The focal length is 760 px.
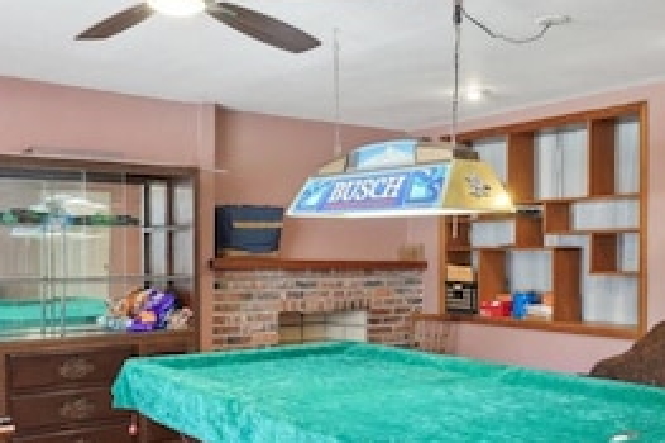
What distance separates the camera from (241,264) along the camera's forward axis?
520cm

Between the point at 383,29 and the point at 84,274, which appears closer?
the point at 383,29

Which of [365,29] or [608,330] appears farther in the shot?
[608,330]

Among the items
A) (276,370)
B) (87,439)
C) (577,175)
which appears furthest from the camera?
(577,175)

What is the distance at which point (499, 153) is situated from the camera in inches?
230

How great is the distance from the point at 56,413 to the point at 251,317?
4.80 ft

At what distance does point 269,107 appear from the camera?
5.53 meters

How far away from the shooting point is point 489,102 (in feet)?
17.0

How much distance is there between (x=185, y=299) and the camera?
16.2ft

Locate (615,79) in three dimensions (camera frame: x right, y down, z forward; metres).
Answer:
(1.69, -0.84, 4.45)

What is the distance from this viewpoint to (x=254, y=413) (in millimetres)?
2597

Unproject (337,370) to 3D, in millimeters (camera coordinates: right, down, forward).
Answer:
(32, 680, 3455)

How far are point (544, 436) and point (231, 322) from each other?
330cm

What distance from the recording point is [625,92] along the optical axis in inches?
182

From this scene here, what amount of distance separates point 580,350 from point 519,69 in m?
1.89

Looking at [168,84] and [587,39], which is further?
[168,84]

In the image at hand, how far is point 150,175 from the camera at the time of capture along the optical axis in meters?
5.03

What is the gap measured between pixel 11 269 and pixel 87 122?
1.00 metres

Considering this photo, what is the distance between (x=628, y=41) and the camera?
365 centimetres

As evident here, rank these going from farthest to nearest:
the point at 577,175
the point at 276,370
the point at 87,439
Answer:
the point at 577,175
the point at 87,439
the point at 276,370

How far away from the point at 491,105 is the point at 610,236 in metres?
1.22

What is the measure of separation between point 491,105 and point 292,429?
11.4ft

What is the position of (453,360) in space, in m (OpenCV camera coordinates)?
(0.57, 0.65, 3.50)
